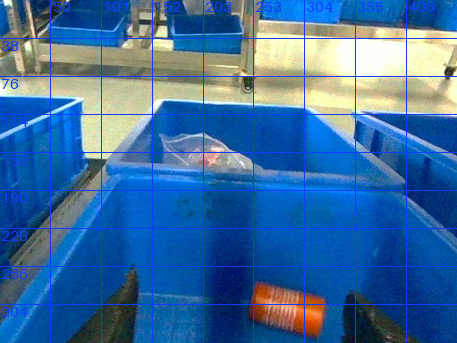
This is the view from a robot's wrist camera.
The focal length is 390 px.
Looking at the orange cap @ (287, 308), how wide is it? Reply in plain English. roughly 4.3 cm
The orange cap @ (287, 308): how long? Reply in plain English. I'd put the orange cap @ (287, 308) at 7.6 cm.
